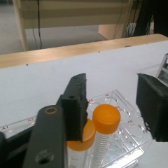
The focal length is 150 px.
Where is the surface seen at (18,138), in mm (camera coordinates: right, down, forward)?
(-28, 23, 67)

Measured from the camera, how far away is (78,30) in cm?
240.4

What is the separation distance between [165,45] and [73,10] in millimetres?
1191

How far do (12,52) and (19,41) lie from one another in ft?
0.998

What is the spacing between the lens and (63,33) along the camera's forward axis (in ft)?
7.469

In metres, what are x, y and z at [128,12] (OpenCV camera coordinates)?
(0.508, -0.819, 1.691)

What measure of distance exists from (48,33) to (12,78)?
6.766ft

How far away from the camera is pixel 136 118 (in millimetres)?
173

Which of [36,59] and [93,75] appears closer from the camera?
[93,75]

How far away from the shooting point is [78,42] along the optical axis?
2.070m

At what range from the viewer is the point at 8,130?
0.495 ft

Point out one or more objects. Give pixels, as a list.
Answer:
- orange-capped tube (106, 133)

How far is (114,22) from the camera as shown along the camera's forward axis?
1.712m

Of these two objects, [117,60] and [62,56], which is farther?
[62,56]

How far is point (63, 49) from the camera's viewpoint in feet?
1.591

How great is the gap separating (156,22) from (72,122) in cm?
164.8

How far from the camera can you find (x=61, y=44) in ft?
6.489

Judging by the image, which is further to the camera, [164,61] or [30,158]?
[164,61]
